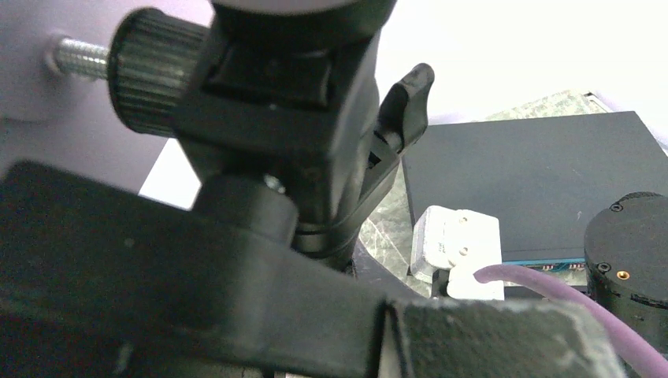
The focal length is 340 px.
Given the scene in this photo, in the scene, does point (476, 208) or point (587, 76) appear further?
point (587, 76)

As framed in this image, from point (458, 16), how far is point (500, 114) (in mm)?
292

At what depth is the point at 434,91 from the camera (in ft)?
2.046

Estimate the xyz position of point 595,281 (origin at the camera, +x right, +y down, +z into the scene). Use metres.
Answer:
(0.128, 0.044, 0.164)

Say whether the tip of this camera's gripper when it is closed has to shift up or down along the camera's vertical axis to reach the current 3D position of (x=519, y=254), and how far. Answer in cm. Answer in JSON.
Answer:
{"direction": "down", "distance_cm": 7.8}

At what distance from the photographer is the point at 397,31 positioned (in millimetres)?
502

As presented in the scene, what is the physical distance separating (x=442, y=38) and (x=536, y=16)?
17.5cm

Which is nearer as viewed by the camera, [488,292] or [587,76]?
[488,292]

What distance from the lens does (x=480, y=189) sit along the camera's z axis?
57.5 cm

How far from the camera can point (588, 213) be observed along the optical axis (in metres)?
0.532

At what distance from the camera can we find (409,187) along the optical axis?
598mm

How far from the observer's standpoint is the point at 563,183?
1.859 feet

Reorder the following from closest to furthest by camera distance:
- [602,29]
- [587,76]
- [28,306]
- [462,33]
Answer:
1. [28,306]
2. [462,33]
3. [602,29]
4. [587,76]

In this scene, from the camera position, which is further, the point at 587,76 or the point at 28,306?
the point at 587,76

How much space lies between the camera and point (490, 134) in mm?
640

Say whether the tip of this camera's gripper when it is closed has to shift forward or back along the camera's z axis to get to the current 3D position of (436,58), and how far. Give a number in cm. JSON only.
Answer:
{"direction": "forward", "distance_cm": 41.4}

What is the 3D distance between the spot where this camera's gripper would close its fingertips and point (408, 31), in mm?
455

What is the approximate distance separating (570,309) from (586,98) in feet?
3.005

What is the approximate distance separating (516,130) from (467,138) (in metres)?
0.095

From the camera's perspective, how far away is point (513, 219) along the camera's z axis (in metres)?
0.538

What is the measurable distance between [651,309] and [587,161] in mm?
545

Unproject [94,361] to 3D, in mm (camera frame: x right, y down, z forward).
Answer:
(-24, 17, 34)

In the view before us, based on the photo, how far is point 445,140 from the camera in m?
0.640

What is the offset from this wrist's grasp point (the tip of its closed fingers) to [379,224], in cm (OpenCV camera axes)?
(8.8, 4.1, 45.6)

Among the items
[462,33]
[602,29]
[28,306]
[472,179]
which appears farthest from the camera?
[602,29]

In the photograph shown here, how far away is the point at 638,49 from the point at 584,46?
0.099m

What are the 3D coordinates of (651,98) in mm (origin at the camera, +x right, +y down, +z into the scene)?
(627, -183, 662)
